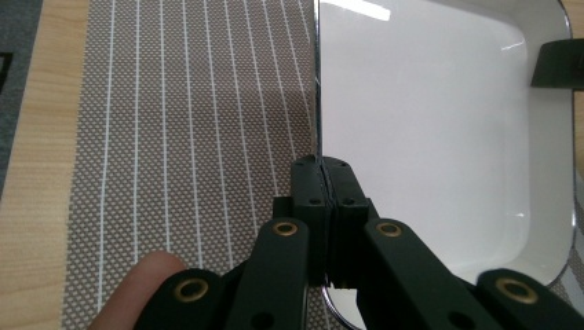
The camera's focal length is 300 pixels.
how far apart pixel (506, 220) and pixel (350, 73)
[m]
That's roughly 0.116 m.
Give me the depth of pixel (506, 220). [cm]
Pixel (506, 220) sits about 15.8 cm away.
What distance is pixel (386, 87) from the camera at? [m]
Its depth is about 0.141 m.
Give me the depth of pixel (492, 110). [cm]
About 16.6 cm from the camera.
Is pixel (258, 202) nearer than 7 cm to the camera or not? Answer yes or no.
no
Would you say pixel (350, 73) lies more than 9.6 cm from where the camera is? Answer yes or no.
yes
